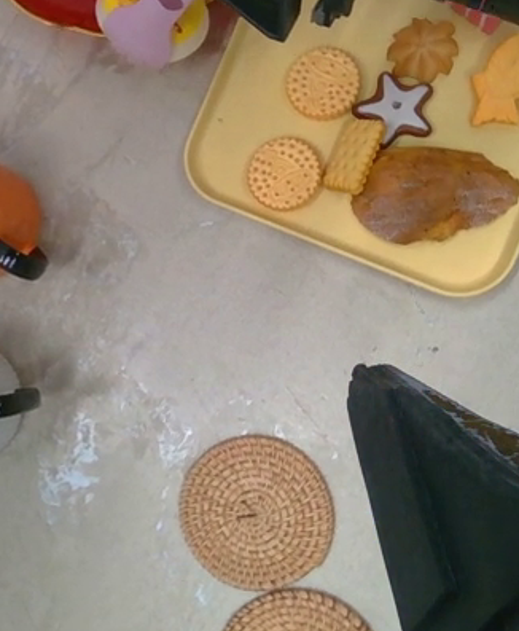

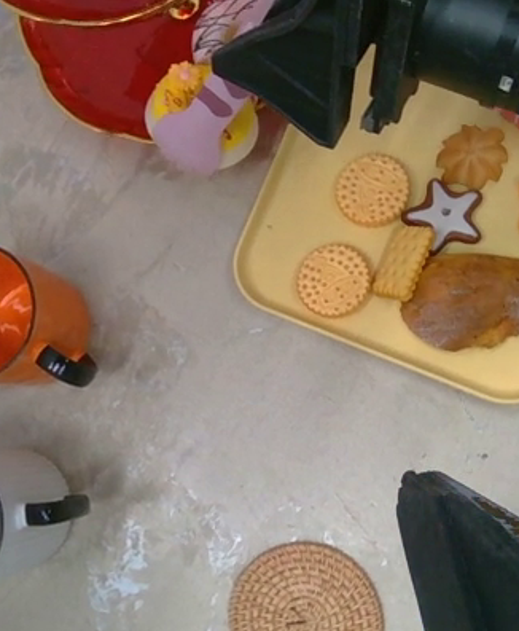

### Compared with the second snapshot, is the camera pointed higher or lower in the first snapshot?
lower

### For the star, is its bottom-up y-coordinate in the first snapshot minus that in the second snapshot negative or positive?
positive

